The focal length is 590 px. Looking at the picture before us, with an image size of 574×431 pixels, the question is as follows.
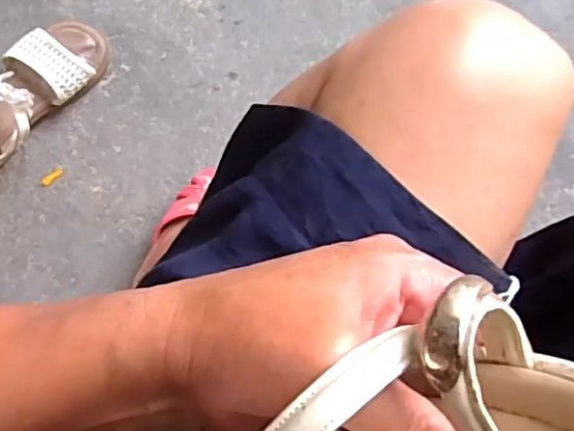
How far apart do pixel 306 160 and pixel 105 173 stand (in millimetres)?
436

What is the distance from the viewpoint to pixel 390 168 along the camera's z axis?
0.930ft

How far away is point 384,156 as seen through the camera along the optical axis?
0.284 meters

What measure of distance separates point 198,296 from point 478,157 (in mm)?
157

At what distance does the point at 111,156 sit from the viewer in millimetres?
678

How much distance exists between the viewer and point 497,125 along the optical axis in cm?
28.5

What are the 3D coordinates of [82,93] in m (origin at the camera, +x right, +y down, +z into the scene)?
(-0.241, -0.144, 0.662)

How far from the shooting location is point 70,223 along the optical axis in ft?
2.149

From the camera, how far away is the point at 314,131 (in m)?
0.305

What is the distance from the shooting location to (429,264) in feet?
0.644

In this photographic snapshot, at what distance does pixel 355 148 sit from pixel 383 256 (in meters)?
0.104

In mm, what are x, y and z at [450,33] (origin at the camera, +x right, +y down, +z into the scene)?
(75, -87, 286)

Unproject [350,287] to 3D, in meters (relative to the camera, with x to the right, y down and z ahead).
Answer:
(0.017, 0.020, 0.184)

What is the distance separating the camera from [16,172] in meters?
0.663

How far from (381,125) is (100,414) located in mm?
174

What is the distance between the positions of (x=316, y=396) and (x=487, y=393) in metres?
0.051

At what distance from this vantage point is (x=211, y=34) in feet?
2.333
